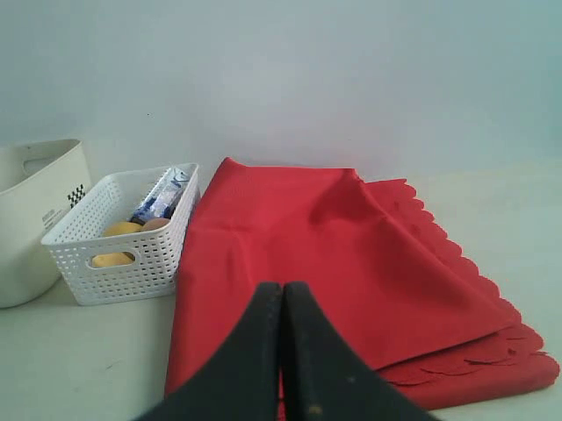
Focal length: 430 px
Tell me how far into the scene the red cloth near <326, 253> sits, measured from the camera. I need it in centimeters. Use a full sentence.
The red cloth near <326, 253> is at a depth of 52.6 centimeters.
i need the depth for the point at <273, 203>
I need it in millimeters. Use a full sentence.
The estimated depth of the point at <273, 203> from the camera is 608 millimeters.
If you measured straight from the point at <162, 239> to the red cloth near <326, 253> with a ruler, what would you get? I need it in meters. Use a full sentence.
Going straight from the point at <162, 239> to the red cloth near <326, 253> covers 0.194 meters.
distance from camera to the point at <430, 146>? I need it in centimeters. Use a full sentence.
The point at <430, 146> has a depth from the camera of 68.6 centimeters.
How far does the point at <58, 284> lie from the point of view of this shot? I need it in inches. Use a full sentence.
The z-distance from the camera to the point at <58, 284> is 21.9 inches.
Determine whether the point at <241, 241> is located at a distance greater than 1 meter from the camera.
nope
